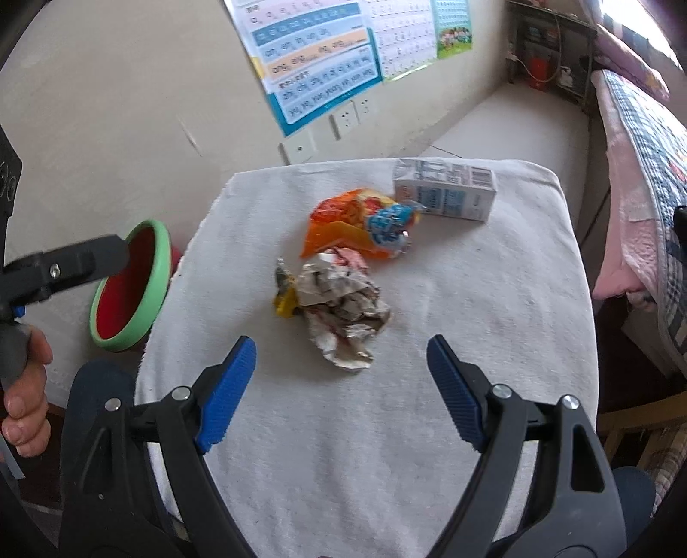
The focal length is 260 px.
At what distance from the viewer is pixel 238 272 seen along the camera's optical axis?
314 mm

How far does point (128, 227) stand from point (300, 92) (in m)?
0.502

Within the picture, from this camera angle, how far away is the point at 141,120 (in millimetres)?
324

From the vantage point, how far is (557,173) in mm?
819

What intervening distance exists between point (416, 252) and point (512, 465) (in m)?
0.242

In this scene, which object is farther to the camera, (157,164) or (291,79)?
(291,79)

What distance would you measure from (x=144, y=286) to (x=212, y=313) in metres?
0.334

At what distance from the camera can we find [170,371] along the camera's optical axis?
0.851 ft

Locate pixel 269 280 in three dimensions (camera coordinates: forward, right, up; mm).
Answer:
(296, -83, -13)

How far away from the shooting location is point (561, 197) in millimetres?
258

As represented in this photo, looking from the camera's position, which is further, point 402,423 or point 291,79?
point 291,79

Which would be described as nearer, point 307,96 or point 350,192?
point 350,192

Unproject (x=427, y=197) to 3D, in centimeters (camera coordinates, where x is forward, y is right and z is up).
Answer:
(26.7, 9.2, 7.8)

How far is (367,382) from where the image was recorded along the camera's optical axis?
215 mm

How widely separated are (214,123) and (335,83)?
0.345m

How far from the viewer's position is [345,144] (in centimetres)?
73.7

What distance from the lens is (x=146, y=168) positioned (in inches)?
15.20

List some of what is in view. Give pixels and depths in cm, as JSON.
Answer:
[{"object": "orange snack bag", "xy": [357, 223], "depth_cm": 25.5}, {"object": "small grey-white carton", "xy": [447, 189], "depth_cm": 24.8}, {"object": "crumpled paper wad", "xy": [344, 309], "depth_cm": 21.1}, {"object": "white cloth-covered table", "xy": [494, 292], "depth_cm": 22.6}]
